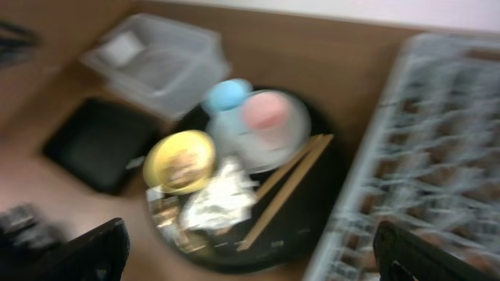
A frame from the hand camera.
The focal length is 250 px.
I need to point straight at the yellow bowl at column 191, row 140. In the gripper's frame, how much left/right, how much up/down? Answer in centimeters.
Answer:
11.2 centimeters left; 13.4 centimeters down
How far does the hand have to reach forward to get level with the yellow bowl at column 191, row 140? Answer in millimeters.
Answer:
377 millimeters
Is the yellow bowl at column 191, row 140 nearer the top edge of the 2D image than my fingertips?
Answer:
yes
